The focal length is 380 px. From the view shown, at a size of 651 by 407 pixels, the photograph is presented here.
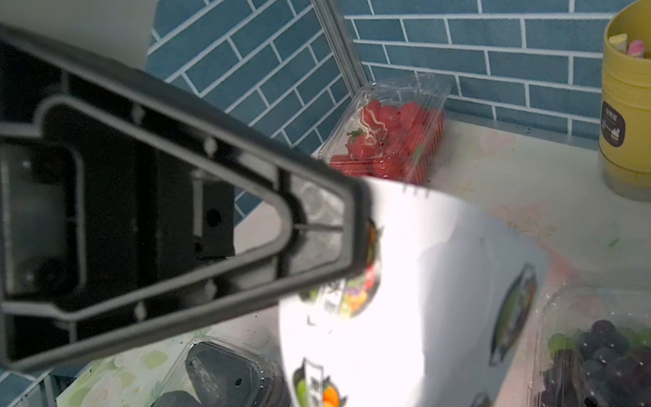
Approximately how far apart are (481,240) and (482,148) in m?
0.536

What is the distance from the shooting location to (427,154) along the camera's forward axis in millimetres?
550

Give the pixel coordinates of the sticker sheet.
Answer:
(416, 335)

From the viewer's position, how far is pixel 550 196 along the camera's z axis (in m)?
0.438

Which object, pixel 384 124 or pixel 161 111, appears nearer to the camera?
pixel 161 111

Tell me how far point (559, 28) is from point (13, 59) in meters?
0.517

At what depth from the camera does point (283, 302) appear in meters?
0.077

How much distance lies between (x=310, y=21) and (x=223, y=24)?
6.30 inches

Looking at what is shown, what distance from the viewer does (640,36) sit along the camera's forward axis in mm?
354

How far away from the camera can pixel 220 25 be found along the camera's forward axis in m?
0.665

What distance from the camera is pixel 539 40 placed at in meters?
0.474

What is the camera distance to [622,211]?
1.252 feet

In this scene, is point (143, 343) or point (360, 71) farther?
point (360, 71)

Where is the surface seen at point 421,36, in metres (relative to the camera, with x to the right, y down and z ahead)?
(0.154, -0.238, 0.623)

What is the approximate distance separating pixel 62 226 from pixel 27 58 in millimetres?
31

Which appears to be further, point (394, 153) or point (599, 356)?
point (394, 153)

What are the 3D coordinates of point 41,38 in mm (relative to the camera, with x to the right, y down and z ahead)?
(-52, -28, 85)

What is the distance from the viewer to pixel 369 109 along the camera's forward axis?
62.1 cm
